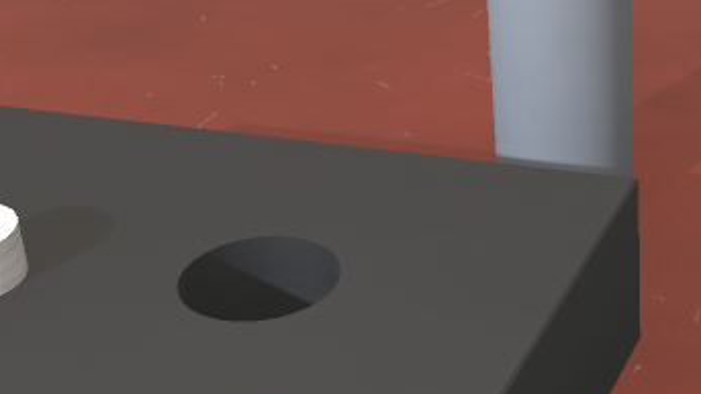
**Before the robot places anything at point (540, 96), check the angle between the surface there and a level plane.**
90°

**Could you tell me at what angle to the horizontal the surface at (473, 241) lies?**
0°

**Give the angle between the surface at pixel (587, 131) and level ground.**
90°

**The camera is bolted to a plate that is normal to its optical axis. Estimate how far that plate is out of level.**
62°

